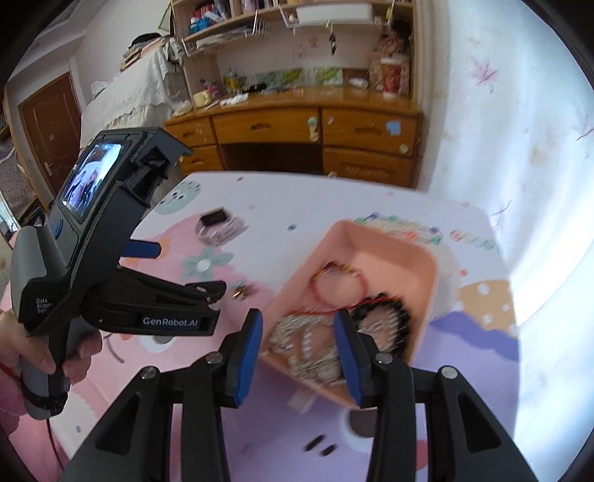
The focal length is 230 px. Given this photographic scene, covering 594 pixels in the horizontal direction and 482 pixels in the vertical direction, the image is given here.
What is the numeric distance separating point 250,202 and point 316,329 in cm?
25.5

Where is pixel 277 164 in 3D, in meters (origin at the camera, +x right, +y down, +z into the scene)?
(-0.109, -0.482, 1.132)

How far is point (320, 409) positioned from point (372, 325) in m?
0.097

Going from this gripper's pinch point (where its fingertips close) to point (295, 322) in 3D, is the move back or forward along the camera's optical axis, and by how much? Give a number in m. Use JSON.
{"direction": "forward", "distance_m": 0.087}

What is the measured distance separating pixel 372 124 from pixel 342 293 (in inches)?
25.64

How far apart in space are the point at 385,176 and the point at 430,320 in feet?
2.271

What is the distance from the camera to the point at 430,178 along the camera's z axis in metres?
0.431

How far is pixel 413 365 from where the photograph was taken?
0.597 ft

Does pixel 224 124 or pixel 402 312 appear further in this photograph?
pixel 224 124

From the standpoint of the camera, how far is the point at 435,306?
0.220 m

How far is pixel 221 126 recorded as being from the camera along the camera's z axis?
834mm

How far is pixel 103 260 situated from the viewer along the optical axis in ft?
0.254

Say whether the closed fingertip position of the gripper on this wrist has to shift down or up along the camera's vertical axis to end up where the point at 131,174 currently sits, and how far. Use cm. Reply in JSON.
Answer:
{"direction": "up", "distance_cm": 7.4}

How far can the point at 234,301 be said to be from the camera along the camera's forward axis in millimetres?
254

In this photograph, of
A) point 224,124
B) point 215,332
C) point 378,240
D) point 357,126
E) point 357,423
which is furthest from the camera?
point 224,124

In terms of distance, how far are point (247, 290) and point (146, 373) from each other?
0.198m

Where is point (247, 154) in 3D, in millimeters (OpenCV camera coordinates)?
(-261, -522, 1070)

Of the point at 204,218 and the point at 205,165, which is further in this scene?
the point at 205,165

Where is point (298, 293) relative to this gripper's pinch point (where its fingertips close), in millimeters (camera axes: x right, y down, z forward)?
(-1, 2, 97)

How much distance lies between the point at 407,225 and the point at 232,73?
1.398 meters

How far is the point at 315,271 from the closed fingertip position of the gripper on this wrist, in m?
0.118

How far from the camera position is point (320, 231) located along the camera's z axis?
1.035ft

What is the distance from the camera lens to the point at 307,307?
23.2 centimetres

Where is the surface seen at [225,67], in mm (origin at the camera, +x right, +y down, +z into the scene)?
(-463, -1195, 1018)

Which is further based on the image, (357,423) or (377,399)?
(357,423)

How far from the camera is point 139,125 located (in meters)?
0.867

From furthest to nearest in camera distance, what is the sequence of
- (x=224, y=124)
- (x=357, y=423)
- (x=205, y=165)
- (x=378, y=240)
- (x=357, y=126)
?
1. (x=205, y=165)
2. (x=224, y=124)
3. (x=357, y=126)
4. (x=378, y=240)
5. (x=357, y=423)
